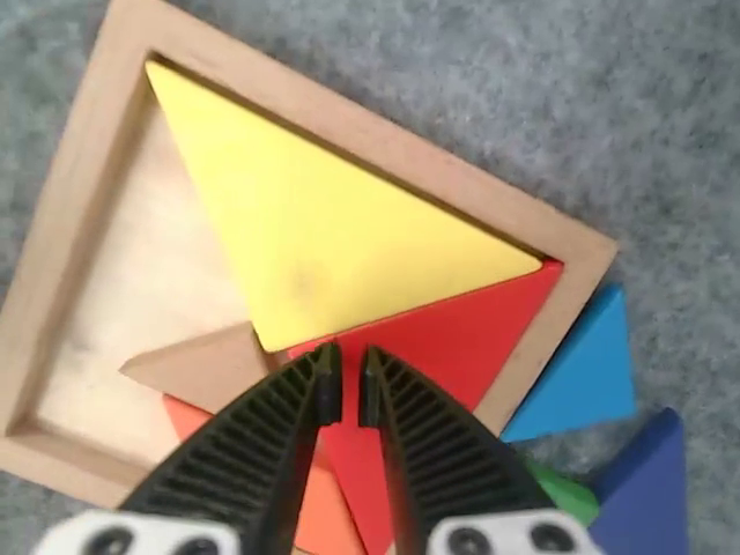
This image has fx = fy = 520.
farther from camera (the spot at pixel (655, 75) vs the spot at pixel (263, 493)) - The spot at pixel (655, 75).
farther from camera (the spot at pixel (394, 66) vs the spot at pixel (238, 479)) - The spot at pixel (394, 66).
farther from camera (the spot at pixel (161, 63) vs the spot at pixel (582, 490)) - The spot at pixel (582, 490).
the spot at pixel (282, 510) camera distance - 9cm.
3D distance between the spot at pixel (282, 510) and the spot at pixel (238, 479) - 1cm.
straight-line distance the spot at pixel (263, 493) to the spot at pixel (655, 75) - 12cm.
estimated 3D distance, the spot at pixel (161, 63) to the spot at pixel (582, 490) - 15cm.
